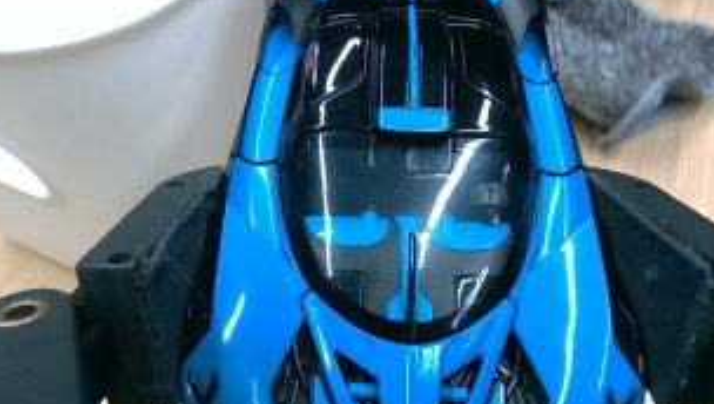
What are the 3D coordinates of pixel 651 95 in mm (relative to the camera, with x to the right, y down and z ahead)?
(166, -60, 284)

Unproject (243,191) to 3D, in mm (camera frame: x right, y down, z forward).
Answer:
(-19, -2, 84)

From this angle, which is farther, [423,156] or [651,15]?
[651,15]

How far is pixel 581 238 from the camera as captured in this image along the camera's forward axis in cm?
7.9

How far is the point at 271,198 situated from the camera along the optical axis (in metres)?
0.083

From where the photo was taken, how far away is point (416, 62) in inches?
3.45

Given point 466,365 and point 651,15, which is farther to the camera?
point 651,15

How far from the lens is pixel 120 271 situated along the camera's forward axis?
0.067 metres

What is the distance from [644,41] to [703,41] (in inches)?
1.24

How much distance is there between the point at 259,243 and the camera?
0.081 m

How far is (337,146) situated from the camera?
8.4cm

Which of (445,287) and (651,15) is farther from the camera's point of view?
(651,15)

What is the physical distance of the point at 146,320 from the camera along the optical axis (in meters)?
0.069

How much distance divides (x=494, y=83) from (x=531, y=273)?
0.033m

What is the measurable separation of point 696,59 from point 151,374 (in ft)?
1.122

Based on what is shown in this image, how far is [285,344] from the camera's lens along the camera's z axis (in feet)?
0.249

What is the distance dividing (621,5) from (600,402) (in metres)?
0.331

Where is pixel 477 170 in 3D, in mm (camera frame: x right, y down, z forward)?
(20, -5, 82)

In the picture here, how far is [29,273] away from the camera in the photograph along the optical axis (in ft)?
0.837

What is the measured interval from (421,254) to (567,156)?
3.0cm

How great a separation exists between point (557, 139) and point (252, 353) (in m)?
0.060
